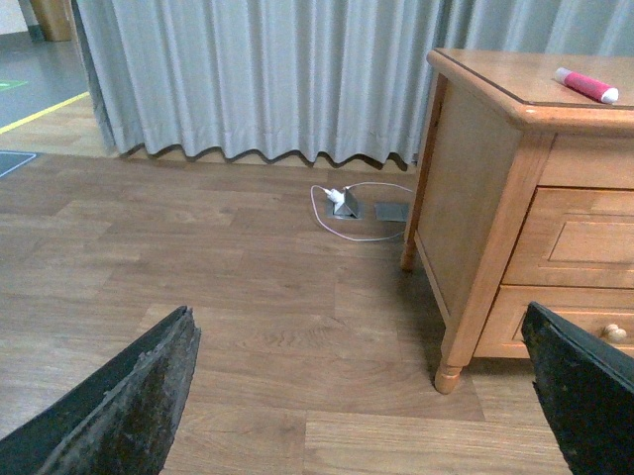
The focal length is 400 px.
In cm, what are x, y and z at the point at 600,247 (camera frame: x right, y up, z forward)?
(37.8, -0.6, 52.1)

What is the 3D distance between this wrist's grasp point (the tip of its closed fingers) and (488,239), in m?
0.465

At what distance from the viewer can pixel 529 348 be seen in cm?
9.7

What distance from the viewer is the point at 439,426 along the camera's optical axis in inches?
26.25

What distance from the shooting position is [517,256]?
528 millimetres

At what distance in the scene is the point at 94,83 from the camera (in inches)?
56.18

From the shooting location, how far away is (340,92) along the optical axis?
1.458 m

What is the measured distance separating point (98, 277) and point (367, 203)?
84.3 centimetres

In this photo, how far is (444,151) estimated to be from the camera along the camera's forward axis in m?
0.735

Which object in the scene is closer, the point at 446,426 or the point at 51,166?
the point at 446,426

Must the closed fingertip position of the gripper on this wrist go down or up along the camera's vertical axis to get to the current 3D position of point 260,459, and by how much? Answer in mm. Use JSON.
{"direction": "down", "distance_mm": 320}

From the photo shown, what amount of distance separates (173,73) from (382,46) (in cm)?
75.0

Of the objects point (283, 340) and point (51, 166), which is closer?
point (283, 340)

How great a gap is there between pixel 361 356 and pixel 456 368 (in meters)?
0.194

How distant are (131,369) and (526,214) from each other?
51.9 cm

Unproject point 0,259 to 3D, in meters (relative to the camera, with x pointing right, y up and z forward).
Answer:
(-0.833, -0.044, 1.030)

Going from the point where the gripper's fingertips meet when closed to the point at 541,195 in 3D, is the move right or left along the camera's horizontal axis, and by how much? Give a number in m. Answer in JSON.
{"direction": "right", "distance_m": 0.262}

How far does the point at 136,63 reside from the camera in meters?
1.384

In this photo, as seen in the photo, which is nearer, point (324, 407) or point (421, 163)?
point (324, 407)

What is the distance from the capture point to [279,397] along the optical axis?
2.328 feet

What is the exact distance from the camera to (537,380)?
93 mm

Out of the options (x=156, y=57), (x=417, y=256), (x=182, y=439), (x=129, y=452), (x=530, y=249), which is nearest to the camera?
(x=129, y=452)

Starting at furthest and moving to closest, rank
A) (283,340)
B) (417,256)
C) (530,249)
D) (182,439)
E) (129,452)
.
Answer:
(417,256)
(283,340)
(182,439)
(530,249)
(129,452)

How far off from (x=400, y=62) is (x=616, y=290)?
1.129 m

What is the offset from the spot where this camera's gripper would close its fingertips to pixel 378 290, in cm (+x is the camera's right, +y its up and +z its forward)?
(14.2, -9.8, 87.1)

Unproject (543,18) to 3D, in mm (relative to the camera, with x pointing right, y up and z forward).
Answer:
(702, 697, 1213)

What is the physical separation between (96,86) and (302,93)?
756 millimetres
